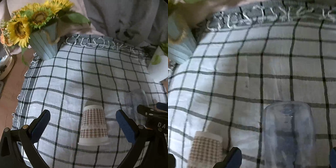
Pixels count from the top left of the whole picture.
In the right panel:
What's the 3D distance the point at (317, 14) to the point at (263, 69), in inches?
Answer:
Roughly 8.5 in in a straight line.
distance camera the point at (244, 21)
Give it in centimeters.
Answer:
About 37.1 cm.
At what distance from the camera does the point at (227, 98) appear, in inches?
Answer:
I'd say 10.3 in.
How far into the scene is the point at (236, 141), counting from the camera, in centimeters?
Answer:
About 21.3 cm from the camera.
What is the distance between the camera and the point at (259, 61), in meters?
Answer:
0.281 m or so.
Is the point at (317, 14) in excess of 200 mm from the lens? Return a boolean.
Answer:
True
